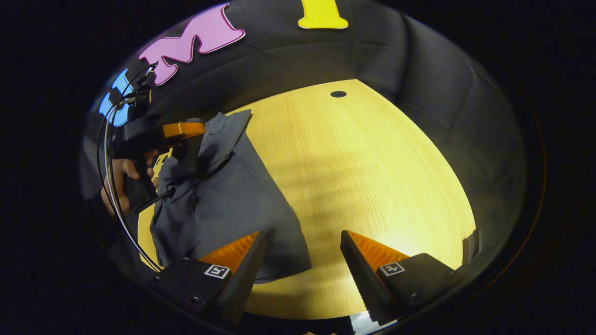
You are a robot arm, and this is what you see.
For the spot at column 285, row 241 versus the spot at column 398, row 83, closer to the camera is the spot at column 285, row 241.
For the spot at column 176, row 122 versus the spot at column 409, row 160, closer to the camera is the spot at column 409, row 160.
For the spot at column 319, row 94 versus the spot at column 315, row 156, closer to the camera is the spot at column 315, row 156.
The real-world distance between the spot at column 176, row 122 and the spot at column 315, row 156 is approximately 661 mm.
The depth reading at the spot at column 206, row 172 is 351 mm.
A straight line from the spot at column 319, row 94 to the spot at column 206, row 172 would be 456 mm long.
